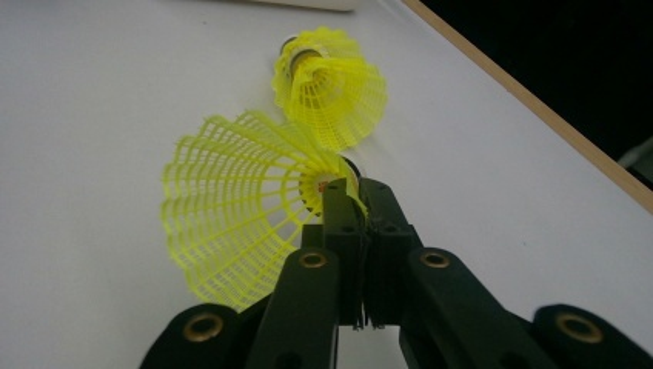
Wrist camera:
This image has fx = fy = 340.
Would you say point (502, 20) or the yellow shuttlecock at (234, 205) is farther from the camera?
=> Point (502, 20).
